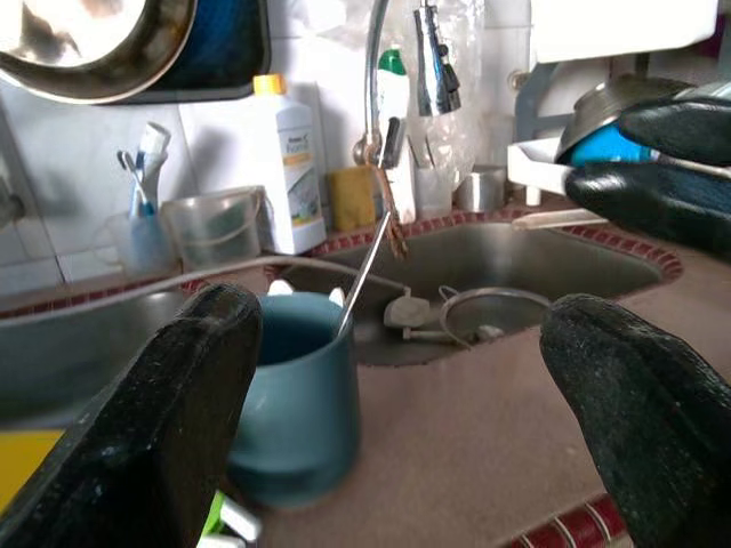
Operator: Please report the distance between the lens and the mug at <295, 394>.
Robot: Maybe 21 cm.
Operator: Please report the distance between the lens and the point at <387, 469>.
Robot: Maybe 26 cm.
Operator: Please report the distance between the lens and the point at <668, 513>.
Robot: Maybe 6 cm.
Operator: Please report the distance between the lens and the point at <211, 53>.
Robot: Maybe 55 cm.
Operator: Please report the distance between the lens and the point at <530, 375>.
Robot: Maybe 33 cm.
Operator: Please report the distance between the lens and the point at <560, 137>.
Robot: Maybe 78 cm.
